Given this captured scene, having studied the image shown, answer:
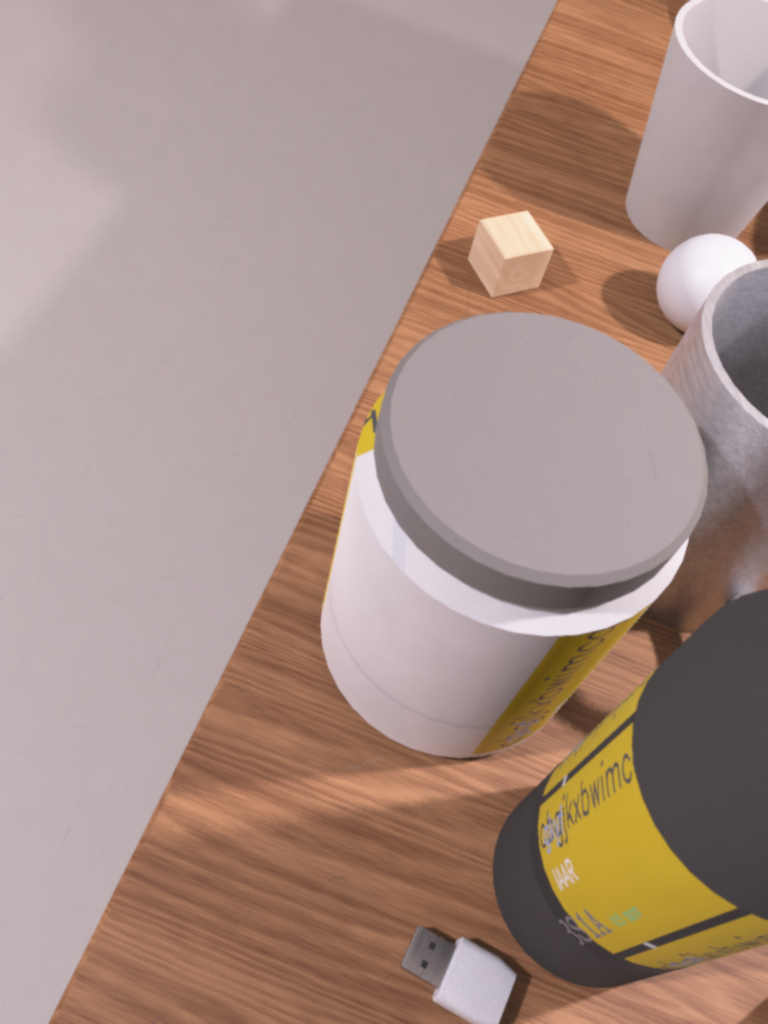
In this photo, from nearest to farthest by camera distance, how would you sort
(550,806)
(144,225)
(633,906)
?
(633,906) < (550,806) < (144,225)

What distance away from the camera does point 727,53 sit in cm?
43.1

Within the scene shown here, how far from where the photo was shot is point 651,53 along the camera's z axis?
0.539 m

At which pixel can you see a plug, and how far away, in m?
[460,975], 0.263 m

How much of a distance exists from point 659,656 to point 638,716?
15.0 centimetres

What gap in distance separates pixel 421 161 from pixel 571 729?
127.1cm

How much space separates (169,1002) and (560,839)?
11.7cm

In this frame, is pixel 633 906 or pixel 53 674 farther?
pixel 53 674

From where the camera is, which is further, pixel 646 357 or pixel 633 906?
pixel 646 357

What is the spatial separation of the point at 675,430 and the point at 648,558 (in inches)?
1.54

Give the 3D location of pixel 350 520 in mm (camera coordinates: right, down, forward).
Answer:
(-9, 2, 248)

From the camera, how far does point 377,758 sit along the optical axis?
301 mm

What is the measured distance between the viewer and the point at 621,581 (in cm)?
21.1

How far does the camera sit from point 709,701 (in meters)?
0.167

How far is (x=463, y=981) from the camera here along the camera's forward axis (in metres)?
0.263

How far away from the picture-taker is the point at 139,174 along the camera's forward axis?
1328 mm

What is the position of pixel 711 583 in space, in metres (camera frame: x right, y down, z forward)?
(0.108, 0.024, 0.314)

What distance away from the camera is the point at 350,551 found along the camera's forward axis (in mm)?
252
